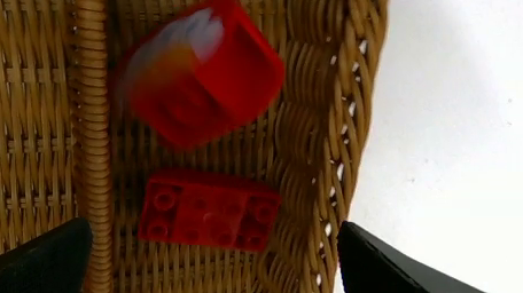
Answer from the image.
width of the red lego at x=202, y=208 in scene: 3.3 cm
approx. length of the red lego at x=202, y=208: 6.1 cm
the red lego at x=202, y=208 depth value: 20.7 cm
